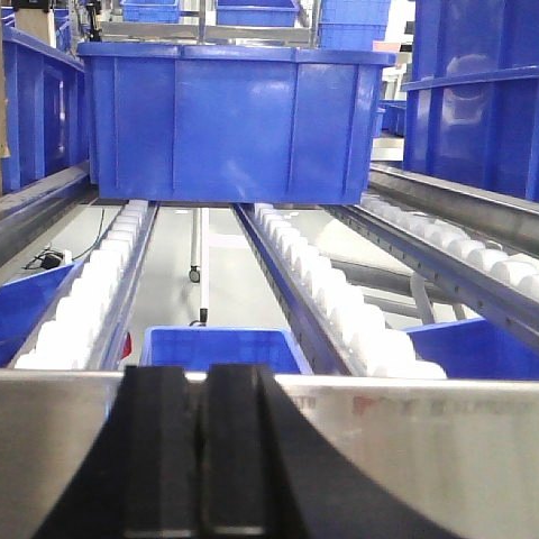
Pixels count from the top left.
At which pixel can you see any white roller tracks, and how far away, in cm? (96, 297), 33.6 centimetres
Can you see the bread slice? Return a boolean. False
